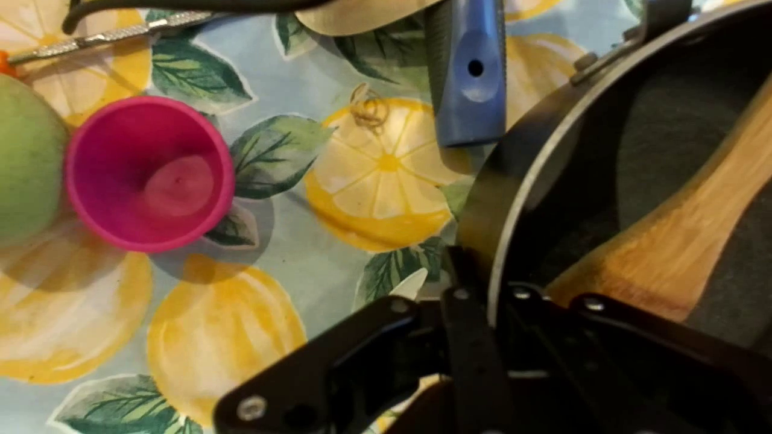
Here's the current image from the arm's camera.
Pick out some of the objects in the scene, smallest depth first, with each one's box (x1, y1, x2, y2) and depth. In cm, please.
- wooden spatula: [546, 77, 772, 321]; 13.8 cm
- green round fruit: [0, 75, 69, 247]; 15.1 cm
- blue handle utensil: [426, 0, 506, 147]; 18.6 cm
- pink cup: [65, 96, 235, 253]; 19.3 cm
- silver metal tool: [8, 11, 221, 66]; 19.8 cm

